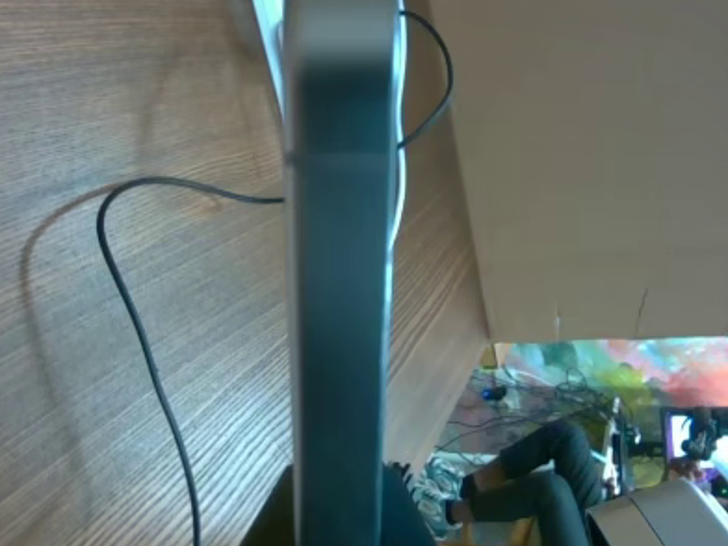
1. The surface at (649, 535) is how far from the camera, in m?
0.124 metres
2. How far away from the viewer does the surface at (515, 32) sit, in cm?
79.3 centimetres
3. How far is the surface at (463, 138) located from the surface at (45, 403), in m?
0.695 metres
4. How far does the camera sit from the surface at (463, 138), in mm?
874 millimetres
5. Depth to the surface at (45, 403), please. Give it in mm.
311 millimetres
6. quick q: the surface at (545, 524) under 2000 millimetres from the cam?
yes
